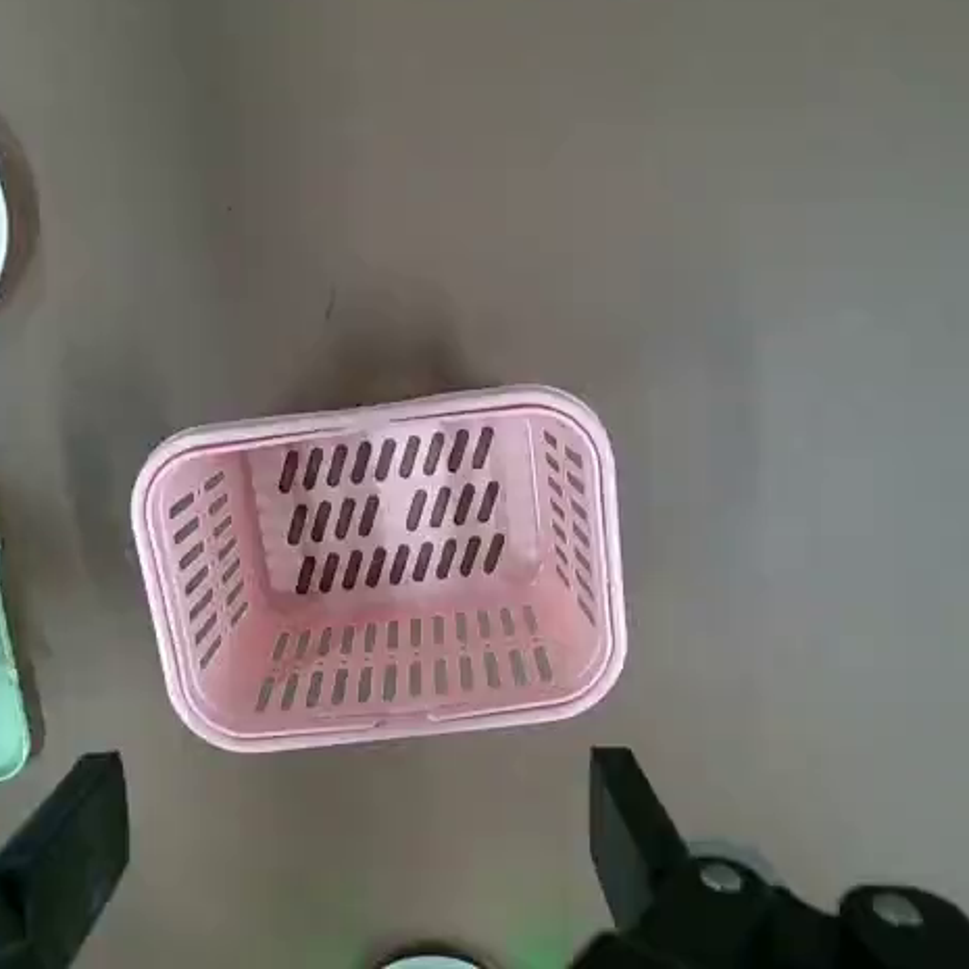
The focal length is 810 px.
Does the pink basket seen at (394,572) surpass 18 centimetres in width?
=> yes
